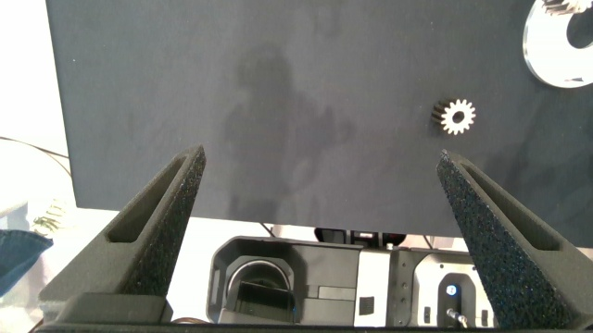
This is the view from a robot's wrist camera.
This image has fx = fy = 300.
How far from the camera would you say the smaller gear seen at x=456, y=117 is? Answer in millimeters. Roughly is fine. Digits only.
364
What's the depth of the spot at x=298, y=120 in this frame? Answer in millimeters. Roughly is fine. Digits only.
369
Depth to the spot at x=522, y=233, please. Answer in millimeters. Roughly is fine. Digits only.
88
Can you see whether the spot at x=110, y=298 or the spot at x=128, y=104 is farther from the camera?
spot at x=128, y=104
Need depth of the spot at x=91, y=178 from the camera. Answer in millimeters. Roughly is fine. Digits only.
376
Between the smaller gear seen at x=456, y=117 and the spot at x=522, y=233, what's the distance? Answer in millimeters. Roughly is fine. Digits only.
314
